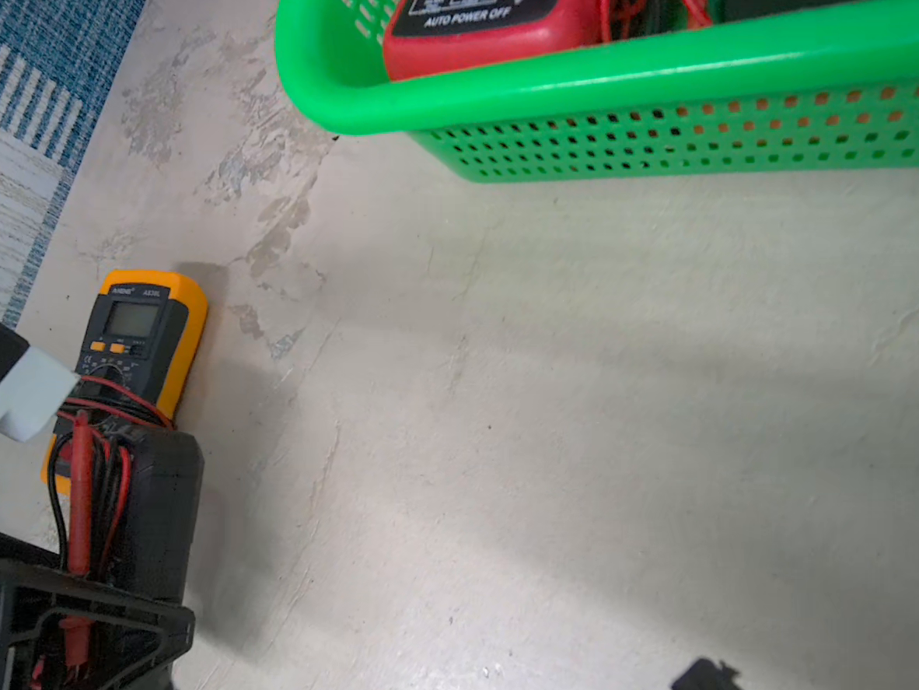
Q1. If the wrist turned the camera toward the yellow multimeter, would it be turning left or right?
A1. left

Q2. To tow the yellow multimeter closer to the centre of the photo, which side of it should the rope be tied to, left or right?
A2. right

